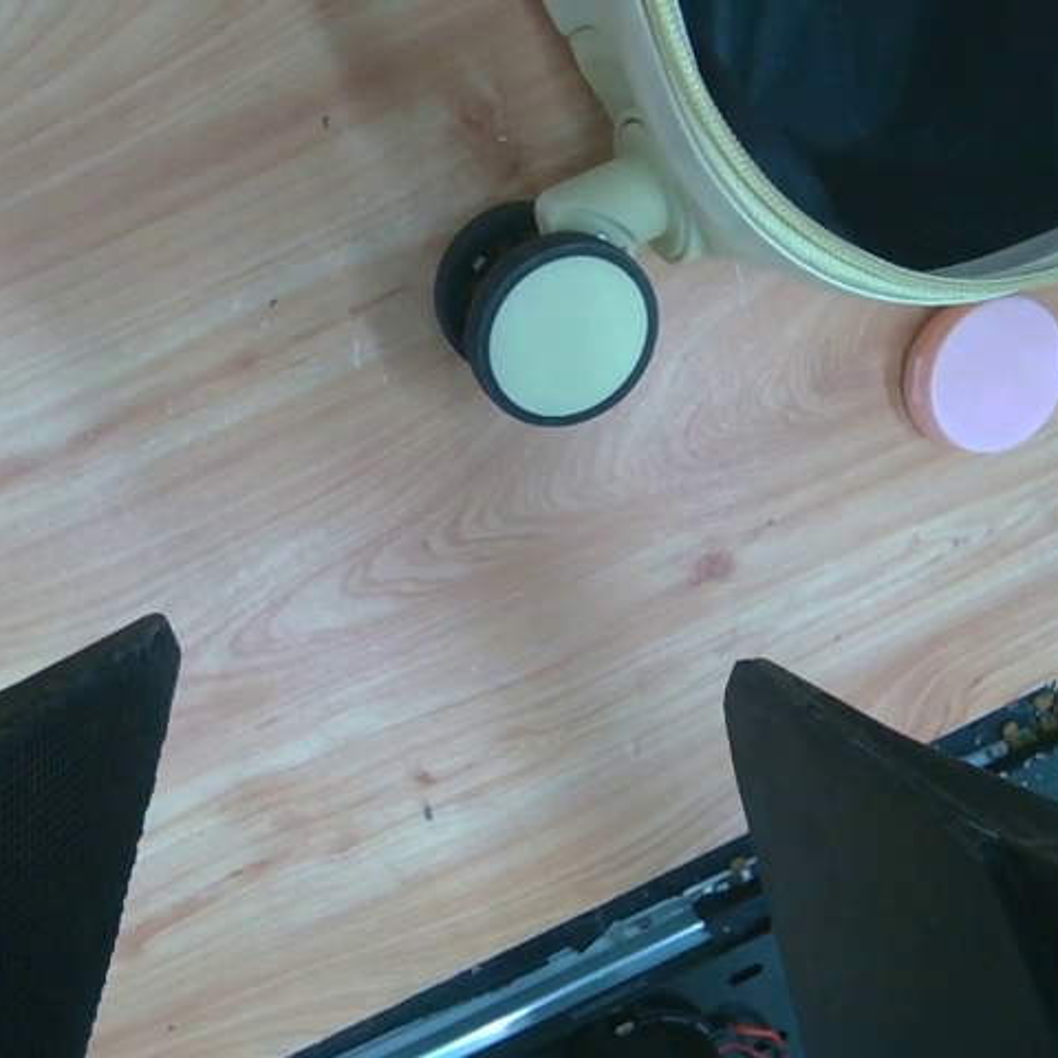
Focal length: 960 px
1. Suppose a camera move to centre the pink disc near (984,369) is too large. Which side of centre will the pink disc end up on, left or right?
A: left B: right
A
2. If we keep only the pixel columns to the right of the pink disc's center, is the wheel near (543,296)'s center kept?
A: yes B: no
B
